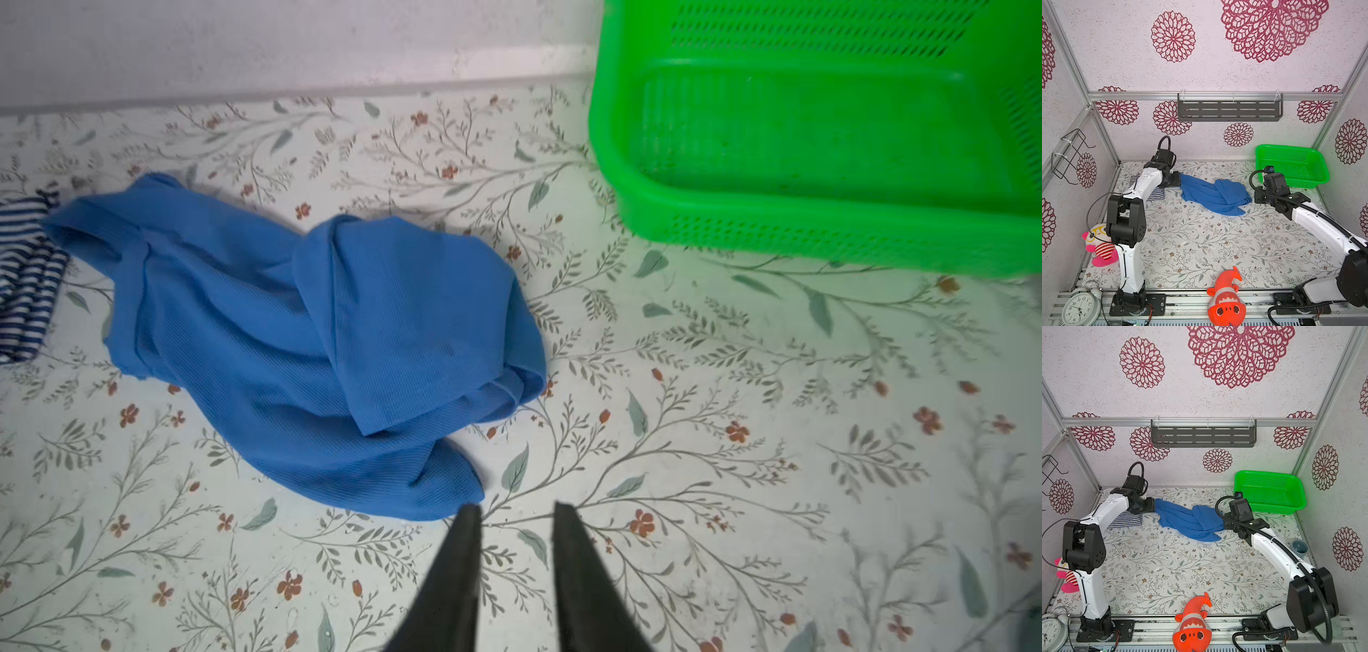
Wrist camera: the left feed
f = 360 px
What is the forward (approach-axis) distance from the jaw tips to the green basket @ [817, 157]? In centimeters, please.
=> Roughly 28.2 cm ahead of the tips.
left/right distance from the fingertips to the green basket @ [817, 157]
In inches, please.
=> Looks like 10.6 in to the right.
